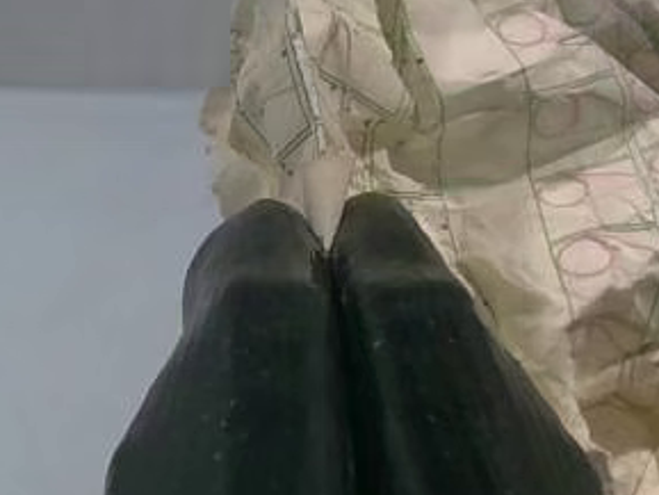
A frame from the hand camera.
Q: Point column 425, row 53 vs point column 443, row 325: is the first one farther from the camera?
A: Yes
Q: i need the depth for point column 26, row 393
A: 285 millimetres
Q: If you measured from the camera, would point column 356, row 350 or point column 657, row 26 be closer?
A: Point column 356, row 350
